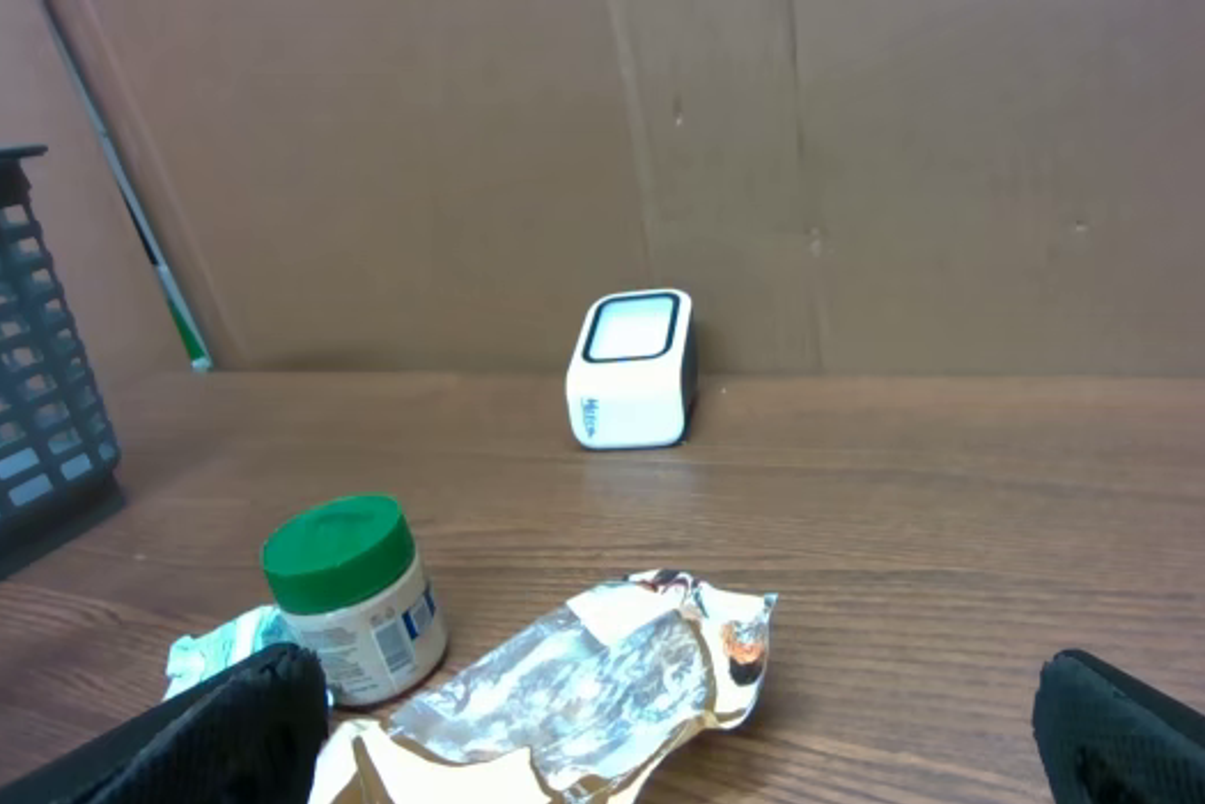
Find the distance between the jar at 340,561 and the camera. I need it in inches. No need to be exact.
13 in from the camera.
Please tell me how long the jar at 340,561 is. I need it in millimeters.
That's around 100 mm.
